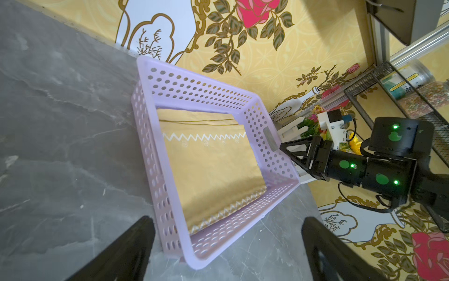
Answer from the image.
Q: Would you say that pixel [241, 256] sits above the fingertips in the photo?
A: No.
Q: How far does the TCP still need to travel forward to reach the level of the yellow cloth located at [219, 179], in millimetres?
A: The fingertips would come level with the yellow cloth located at [219, 179] after a forward move of 170 mm.
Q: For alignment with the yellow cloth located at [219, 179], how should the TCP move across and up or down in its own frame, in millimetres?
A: The sideways and vertical offset from the gripper's axis to the yellow cloth located at [219, 179] is 13 mm to the left and 117 mm down.
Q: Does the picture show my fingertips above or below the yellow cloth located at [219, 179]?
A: In the picture, the fingertips are below the yellow cloth located at [219, 179].
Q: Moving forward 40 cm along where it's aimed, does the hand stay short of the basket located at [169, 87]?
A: no
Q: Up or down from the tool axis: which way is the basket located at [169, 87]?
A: To aim directly at the basket located at [169, 87], the end effector must shift, in its own frame, up.
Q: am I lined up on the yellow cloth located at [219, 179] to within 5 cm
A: no
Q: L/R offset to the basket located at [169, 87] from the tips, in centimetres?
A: Compared with the fingertips, the basket located at [169, 87] sits off to the side by 10.3 cm to the left.
